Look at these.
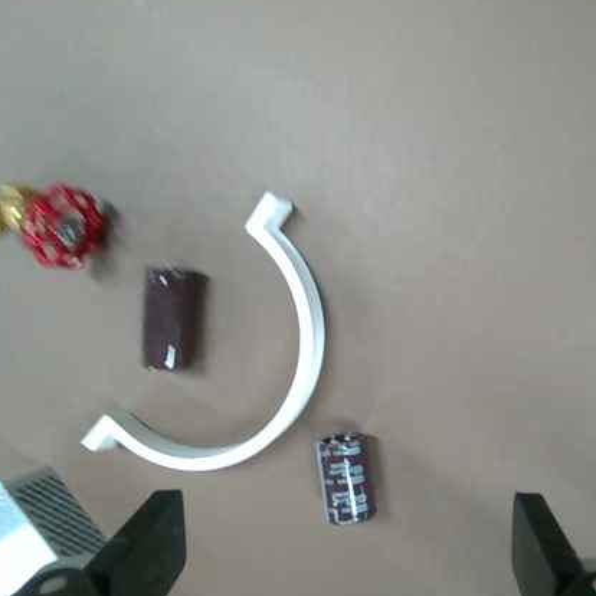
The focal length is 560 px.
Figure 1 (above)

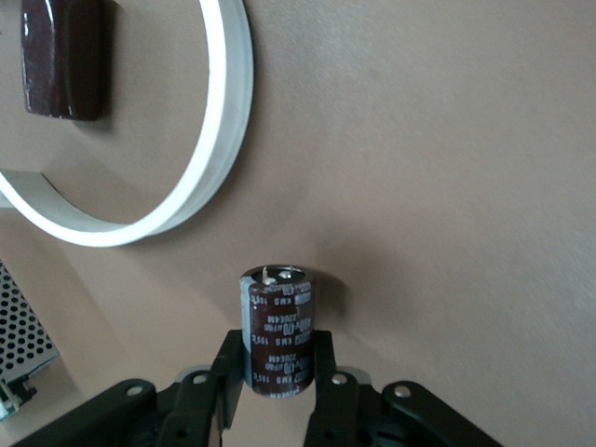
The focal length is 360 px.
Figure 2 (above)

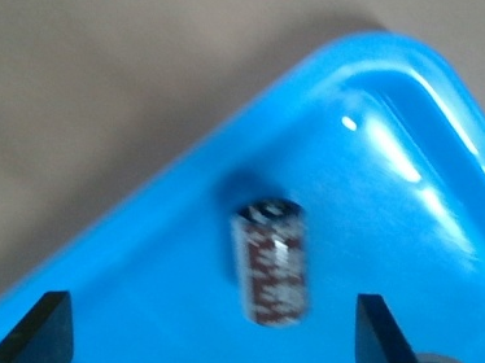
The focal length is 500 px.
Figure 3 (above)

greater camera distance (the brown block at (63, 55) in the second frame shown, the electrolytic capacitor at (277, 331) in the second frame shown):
brown block
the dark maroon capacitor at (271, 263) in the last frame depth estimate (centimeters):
20.2
